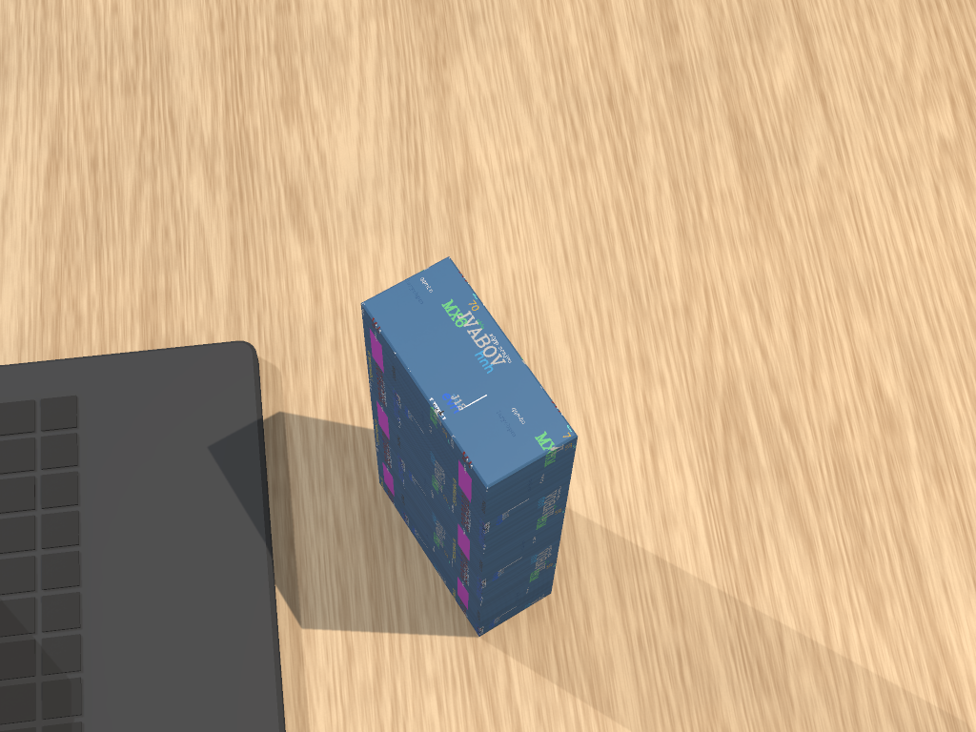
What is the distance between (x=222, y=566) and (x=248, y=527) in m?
0.021

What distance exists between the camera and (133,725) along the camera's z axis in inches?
26.52

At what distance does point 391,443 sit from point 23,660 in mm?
183

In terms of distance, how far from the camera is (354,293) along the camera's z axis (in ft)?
2.566

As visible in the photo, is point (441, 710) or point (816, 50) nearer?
point (441, 710)

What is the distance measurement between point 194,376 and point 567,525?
0.608 ft

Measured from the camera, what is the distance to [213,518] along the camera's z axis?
71.6cm

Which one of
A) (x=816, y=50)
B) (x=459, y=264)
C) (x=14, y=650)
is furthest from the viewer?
(x=816, y=50)

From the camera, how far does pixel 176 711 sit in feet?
2.220

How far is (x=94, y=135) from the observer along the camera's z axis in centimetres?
82.0

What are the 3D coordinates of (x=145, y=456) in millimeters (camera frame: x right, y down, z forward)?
(-155, 41, 729)

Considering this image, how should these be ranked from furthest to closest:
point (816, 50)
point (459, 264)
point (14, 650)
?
point (816, 50) > point (459, 264) > point (14, 650)

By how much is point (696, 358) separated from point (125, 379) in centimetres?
26.8

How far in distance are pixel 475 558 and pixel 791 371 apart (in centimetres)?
21.6

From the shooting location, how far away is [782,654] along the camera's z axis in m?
0.705

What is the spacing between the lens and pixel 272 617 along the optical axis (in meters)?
0.696

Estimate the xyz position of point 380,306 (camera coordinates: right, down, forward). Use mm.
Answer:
(-39, -22, 584)

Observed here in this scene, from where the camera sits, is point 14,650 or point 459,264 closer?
point 14,650

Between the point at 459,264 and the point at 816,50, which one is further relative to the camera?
the point at 816,50

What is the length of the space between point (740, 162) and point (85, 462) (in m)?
0.355

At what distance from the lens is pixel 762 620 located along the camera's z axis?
712mm

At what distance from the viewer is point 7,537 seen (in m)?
0.709

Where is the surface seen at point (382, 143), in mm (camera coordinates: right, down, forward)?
(-54, -113, 822)
